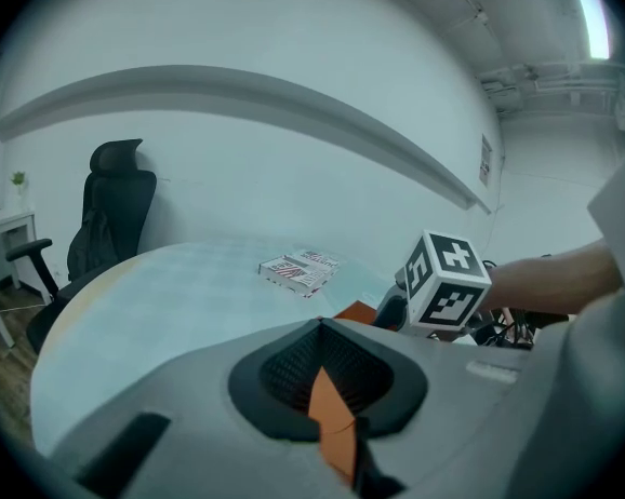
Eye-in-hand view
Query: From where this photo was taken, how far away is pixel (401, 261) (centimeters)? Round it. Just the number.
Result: 127
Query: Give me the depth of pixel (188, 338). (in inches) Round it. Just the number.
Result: 8
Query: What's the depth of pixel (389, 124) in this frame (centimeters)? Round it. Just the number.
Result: 70
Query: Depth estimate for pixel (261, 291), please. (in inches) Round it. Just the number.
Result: 16
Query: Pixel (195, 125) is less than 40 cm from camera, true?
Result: No
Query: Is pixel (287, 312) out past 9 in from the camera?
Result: Yes
